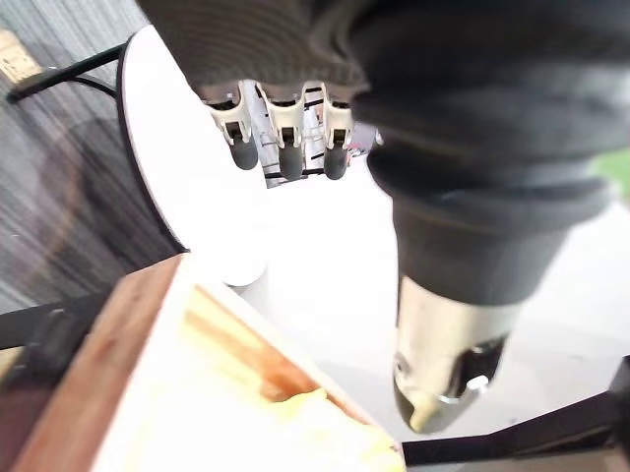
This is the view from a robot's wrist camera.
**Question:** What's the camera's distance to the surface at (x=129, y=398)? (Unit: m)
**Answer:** 0.136

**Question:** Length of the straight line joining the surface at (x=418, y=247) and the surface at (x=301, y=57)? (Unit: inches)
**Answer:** 2.1

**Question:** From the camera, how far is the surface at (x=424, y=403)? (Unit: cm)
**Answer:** 9.3

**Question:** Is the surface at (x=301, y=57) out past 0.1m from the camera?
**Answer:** Nope

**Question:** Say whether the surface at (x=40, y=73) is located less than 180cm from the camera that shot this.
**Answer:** Yep

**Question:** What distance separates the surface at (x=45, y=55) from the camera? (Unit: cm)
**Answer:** 74.9

